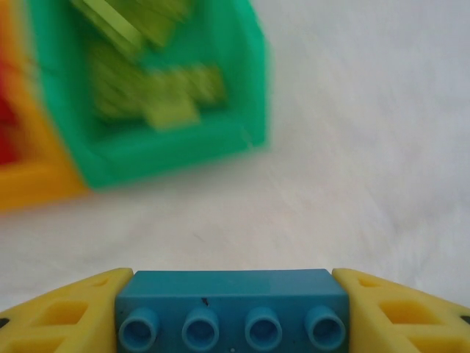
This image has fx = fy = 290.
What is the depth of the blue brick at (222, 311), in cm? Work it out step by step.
Physical size ~ 5.7 cm
Edge pixels: (115, 311), (348, 311)
Size in pixels = 348 - 115 = 233 px
Depth = focal length * physical size / size in pixels = 290 * 5.7 / 233 = 7.1 cm
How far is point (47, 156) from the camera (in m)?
0.161
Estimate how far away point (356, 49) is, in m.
0.253
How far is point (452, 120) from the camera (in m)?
0.246
